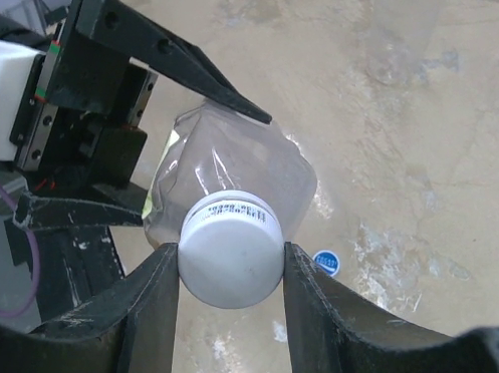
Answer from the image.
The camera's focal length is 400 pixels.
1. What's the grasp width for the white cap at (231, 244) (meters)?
0.036
